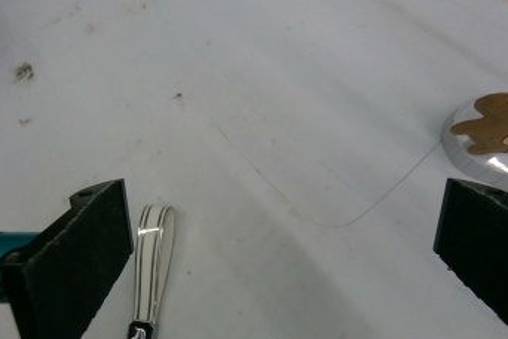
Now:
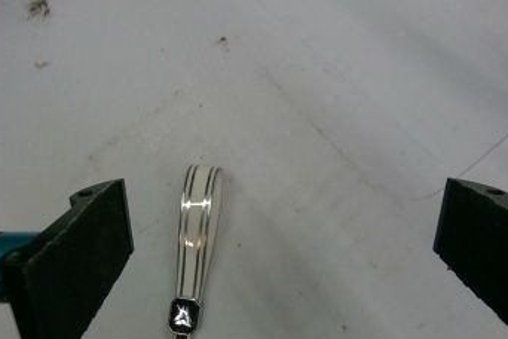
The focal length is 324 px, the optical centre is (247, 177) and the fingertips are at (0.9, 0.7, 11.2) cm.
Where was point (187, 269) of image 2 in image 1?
[143, 294]
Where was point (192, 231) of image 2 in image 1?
[146, 256]
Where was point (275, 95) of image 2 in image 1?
[221, 142]
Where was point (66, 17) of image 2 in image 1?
[47, 79]
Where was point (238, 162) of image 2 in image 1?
[189, 201]
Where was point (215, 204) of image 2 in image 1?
[166, 236]
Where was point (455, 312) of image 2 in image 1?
[370, 325]
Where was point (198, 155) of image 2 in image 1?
[155, 196]
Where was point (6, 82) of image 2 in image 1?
out of view
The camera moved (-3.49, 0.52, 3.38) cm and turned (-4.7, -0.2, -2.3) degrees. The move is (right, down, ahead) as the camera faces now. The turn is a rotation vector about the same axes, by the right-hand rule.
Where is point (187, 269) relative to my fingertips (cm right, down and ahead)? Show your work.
Match in image 1: (143, 294)
Lens distortion: small
With the camera's turn undone = (143, 294) rotated by (4.7, 0.2, 2.3) degrees = (143, 261)
Shift in x = 143 - 187 = -44 px
Pixels from centre = 143 - 247 = -104 px
Depth = (focal length * move right - pixels from centre * move ahead) / shift = (324 * (-3.49) - (-104) * 3.38) / (-44) = (-1130.76 - (-351.52)) / (-44) = -779.24 / (-44) = 17.7 cm
Right of the camera = (x - centre x) * depth / focal length = (187 - 247) * 17.7 / 324 = -3.3 cm
Down from the camera = (y - centre y) * depth / focal length = (269 - 177) * 17.7 / 324 = 5.0 cm
Offset = (right, down, depth) - fingertips = (-3.3, 5.0, 17.7) - (0.9, 0.7, 11.2) = (-4.2, 4.3, 6.5) cm
Between the fingers? no
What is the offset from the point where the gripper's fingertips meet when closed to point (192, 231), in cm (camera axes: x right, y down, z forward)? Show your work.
Match in image 1: (146, 256)
Lens distortion: small
With the camera's turn undone = (146, 256) rotated by (4.7, 0.2, 2.3) degrees = (146, 224)
Shift in x = 146 - 192 = -46 px
Pixels from centre = 146 - 247 = -101 px
Depth = (focal length * move right - pixels from centre * move ahead) / shift = (324 * (-3.49) - (-101) * 3.38) / (-46) = (-1130.76 - (-341.38)) / (-46) = -789.38 / (-46) = 17.2 cm
Right of the camera = (x - centre x) * depth / focal length = (192 - 247) * 17.2 / 324 = -2.9 cm
Down from the camera = (y - centre y) * depth / focal length = (231 - 177) * 17.2 / 324 = 2.9 cm
Offset = (right, down, depth) - fingertips = (-2.9, 2.9, 17.2) - (0.9, 0.7, 11.2) = (-3.8, 2.2, 6.0) cm
Between the fingers? no
